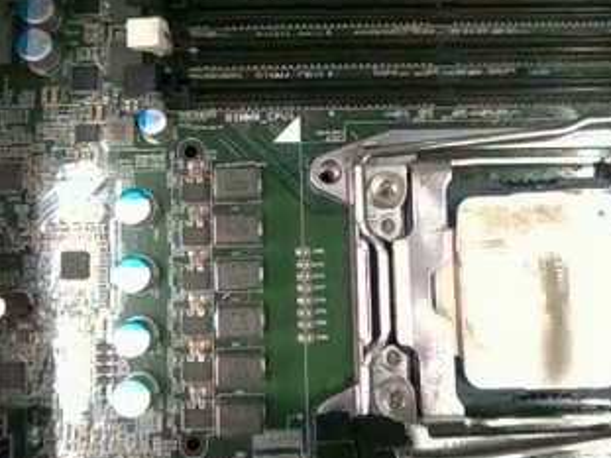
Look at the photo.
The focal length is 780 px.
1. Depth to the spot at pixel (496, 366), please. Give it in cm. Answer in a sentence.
The spot at pixel (496, 366) appears at a camera distance of 17.7 centimetres.
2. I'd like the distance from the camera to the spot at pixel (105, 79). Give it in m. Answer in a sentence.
The range from the camera to the spot at pixel (105, 79) is 0.183 metres.
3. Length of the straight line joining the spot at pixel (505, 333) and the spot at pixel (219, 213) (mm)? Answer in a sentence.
From the spot at pixel (505, 333) to the spot at pixel (219, 213) it is 70 millimetres.
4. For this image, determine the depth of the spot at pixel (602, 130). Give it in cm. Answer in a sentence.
From the lens, the spot at pixel (602, 130) is about 18.6 centimetres away.
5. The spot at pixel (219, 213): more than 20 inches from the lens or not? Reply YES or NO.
NO
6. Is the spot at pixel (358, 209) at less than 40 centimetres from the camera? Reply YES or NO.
YES
